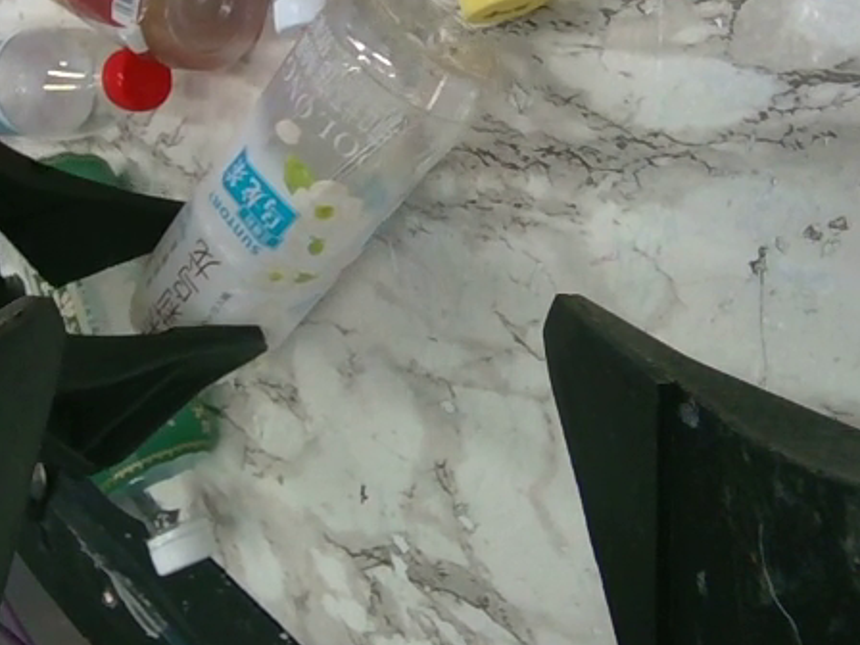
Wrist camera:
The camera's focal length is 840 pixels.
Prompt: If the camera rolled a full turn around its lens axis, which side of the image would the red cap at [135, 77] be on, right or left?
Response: left

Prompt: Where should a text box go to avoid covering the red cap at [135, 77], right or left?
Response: right

